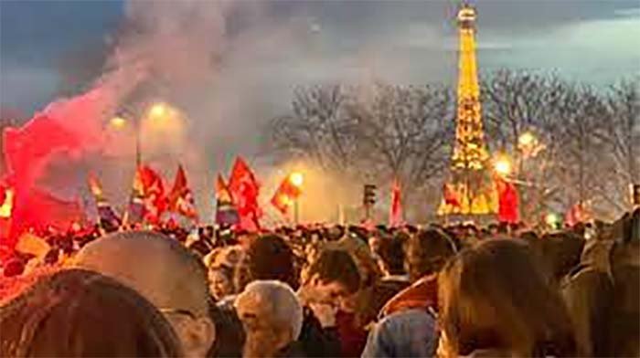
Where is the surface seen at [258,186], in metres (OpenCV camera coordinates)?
(-1.08, 0.14, 29.88)

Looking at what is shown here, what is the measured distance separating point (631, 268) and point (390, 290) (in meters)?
2.36

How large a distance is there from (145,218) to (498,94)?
138ft

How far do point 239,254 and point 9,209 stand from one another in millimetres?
5660

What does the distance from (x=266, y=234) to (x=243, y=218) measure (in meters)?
20.5

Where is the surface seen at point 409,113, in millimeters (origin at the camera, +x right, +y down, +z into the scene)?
(3492, -2561, 67125)

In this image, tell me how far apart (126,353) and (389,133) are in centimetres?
6422

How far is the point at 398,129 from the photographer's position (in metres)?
65.9

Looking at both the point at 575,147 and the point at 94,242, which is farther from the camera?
the point at 575,147

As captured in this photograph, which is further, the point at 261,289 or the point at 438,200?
the point at 438,200

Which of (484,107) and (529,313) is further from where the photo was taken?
(484,107)

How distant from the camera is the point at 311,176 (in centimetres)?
6612

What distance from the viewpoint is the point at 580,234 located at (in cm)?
1024

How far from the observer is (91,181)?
3009cm

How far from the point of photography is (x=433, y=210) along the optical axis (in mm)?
68188

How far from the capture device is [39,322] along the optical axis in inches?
88.7

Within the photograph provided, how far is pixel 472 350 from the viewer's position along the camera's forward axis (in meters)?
4.09

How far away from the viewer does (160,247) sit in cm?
341

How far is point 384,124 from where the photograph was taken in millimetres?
66812

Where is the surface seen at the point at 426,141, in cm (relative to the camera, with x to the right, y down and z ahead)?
(408, -145, 6556)

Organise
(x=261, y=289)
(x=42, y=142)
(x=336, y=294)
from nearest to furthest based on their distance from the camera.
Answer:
(x=261, y=289) < (x=336, y=294) < (x=42, y=142)

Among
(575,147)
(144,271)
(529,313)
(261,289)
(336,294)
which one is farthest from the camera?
(575,147)

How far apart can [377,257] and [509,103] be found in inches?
2275
